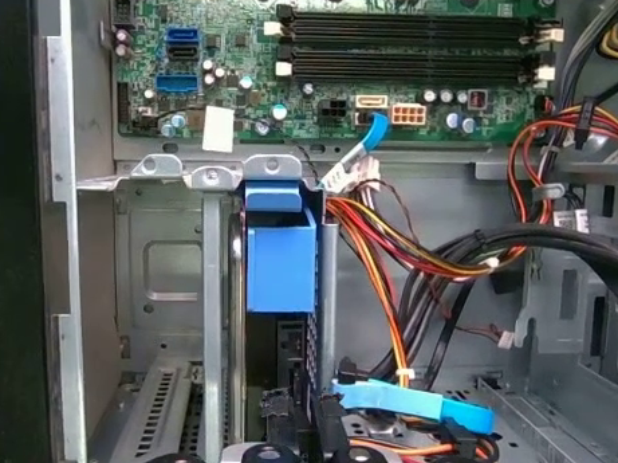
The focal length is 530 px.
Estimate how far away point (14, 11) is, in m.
0.14
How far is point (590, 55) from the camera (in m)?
0.31
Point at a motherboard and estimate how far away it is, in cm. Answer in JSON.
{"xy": [307, 16], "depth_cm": 28.8}
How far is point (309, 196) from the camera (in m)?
0.17
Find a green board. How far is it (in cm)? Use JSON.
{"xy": [217, 0], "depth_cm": 29.0}
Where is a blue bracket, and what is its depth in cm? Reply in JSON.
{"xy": [373, 393], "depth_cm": 22.6}
